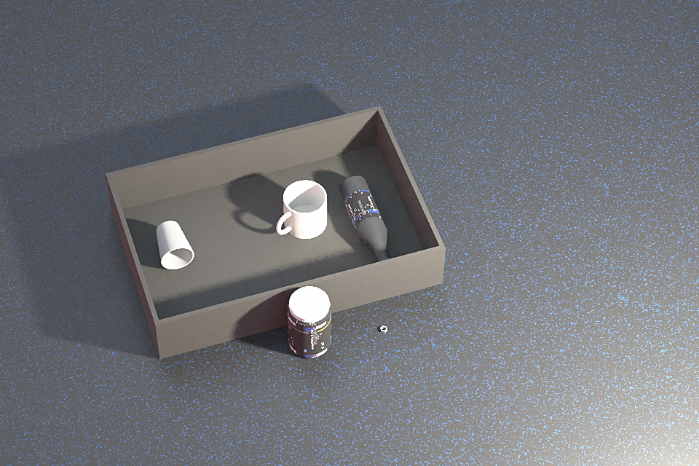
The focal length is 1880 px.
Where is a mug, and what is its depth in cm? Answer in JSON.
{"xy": [303, 210], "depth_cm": 396.1}
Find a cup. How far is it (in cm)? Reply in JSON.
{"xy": [173, 246], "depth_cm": 381.9}
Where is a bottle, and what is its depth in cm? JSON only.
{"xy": [365, 216], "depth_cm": 388.1}
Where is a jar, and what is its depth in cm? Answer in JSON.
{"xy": [309, 322], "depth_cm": 364.1}
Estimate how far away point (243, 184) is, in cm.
400.7
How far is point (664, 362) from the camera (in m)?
3.741
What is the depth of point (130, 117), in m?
4.123
